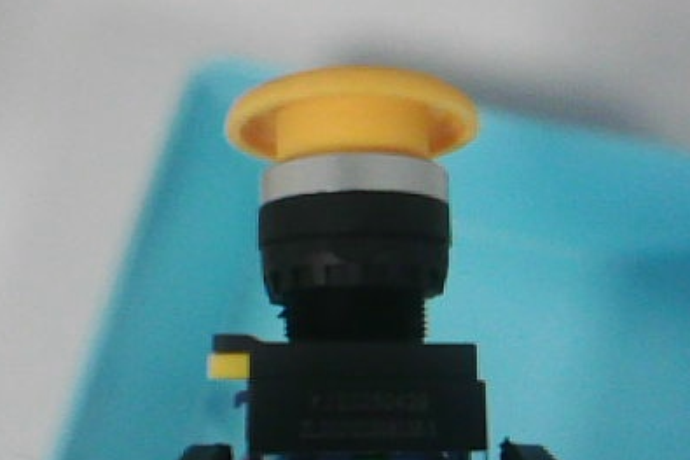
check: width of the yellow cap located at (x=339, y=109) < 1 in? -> yes
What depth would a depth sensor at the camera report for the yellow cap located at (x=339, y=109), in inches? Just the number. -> 4.8
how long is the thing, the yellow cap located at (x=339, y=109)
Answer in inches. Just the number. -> 1.4
